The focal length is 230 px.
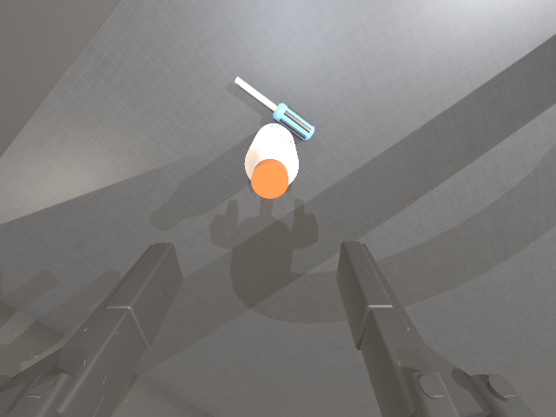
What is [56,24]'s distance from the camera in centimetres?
89.6

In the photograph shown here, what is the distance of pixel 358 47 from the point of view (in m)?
0.259

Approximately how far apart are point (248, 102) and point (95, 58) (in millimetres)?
180

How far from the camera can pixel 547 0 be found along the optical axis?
239mm

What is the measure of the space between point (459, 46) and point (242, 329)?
56.8cm

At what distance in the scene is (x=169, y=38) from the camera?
25.8 centimetres

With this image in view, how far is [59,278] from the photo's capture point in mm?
428

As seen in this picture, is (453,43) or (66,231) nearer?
(453,43)

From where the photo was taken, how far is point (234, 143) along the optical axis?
0.310 metres

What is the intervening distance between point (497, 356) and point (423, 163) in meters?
0.537

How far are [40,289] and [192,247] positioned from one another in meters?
0.327

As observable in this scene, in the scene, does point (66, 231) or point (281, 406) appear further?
point (281, 406)

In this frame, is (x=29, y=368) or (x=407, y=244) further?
(x=407, y=244)

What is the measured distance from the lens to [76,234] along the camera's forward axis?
1.252 ft

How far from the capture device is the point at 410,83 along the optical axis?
275mm

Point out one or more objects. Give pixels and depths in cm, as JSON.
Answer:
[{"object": "screwdriver", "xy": [282, 114], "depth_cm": 27.3}, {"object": "bottle", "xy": [271, 169], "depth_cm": 18.0}]

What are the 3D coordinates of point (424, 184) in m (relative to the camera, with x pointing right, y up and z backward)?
(0.212, 0.035, -0.334)

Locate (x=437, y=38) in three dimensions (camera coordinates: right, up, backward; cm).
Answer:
(17.6, 18.7, -25.5)
